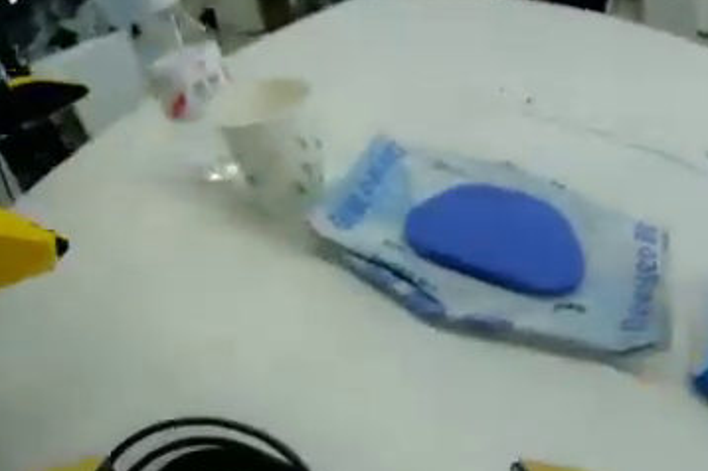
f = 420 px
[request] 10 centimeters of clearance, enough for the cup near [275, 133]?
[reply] Yes
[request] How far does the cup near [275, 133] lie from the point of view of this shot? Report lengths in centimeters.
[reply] 23.7
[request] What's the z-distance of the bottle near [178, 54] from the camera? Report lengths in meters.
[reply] 0.263
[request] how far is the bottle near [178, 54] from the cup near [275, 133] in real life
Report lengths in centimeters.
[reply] 11.2
